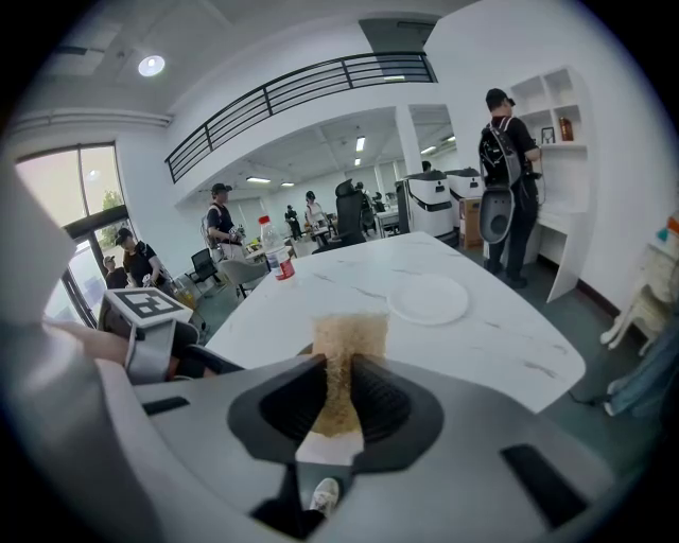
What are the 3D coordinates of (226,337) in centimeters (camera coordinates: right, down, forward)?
(-28.2, 15.5, 32.8)

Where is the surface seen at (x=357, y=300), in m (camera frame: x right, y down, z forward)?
(0.034, 0.057, 0.348)

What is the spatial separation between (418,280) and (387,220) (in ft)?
8.766

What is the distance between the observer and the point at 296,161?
3.937 meters

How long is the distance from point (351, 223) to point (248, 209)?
535.3cm

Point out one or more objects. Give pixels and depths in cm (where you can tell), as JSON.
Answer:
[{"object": "plate", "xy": [429, 299], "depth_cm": 28.4}, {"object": "sponge", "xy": [346, 344]}]

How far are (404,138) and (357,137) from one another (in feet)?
5.773

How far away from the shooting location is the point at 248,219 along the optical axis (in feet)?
16.872

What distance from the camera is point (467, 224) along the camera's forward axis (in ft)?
5.412

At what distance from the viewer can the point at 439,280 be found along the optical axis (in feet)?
1.040

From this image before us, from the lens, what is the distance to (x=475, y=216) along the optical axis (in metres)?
1.574

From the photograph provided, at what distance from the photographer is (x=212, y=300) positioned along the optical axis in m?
2.702

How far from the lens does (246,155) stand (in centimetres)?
227.2

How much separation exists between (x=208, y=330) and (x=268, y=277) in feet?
7.134

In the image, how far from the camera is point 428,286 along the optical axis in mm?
315

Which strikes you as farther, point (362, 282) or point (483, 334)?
point (362, 282)

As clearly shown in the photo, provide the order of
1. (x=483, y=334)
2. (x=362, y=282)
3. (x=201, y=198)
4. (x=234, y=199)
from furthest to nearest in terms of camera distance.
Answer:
1. (x=234, y=199)
2. (x=201, y=198)
3. (x=362, y=282)
4. (x=483, y=334)

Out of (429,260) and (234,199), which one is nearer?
(429,260)
